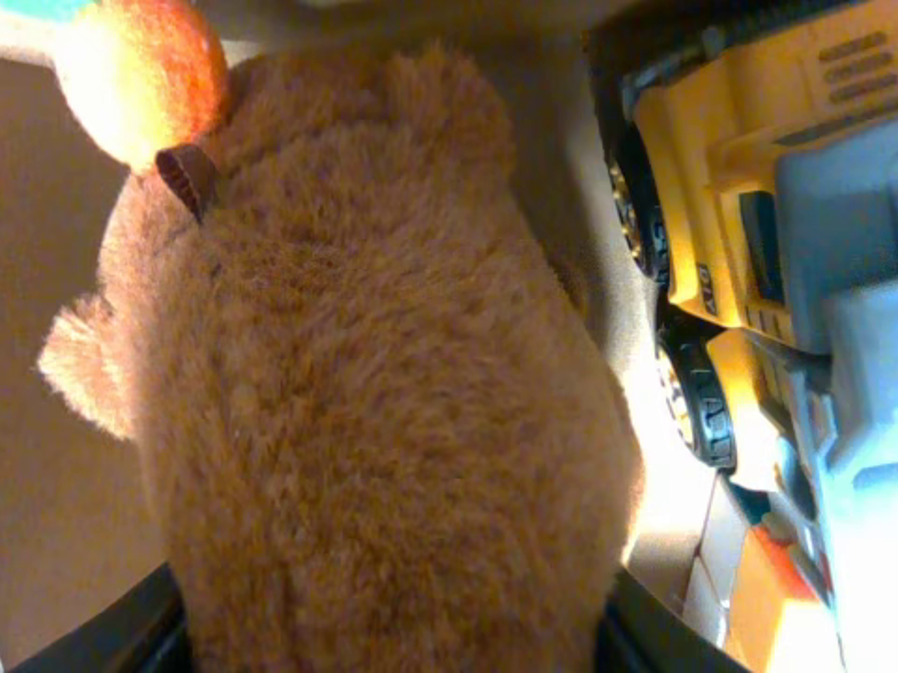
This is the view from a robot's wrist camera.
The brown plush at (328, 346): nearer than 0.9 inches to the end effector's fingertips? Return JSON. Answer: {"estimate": false}
